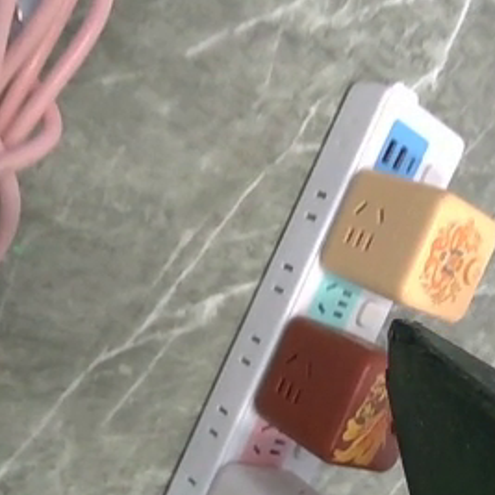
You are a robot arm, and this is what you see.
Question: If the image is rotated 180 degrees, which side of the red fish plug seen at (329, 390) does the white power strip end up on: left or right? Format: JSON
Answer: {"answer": "right"}

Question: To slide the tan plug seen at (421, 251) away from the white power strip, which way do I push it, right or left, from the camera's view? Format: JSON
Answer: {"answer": "right"}

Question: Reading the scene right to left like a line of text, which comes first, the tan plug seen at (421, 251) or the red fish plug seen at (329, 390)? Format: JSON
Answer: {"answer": "the tan plug"}

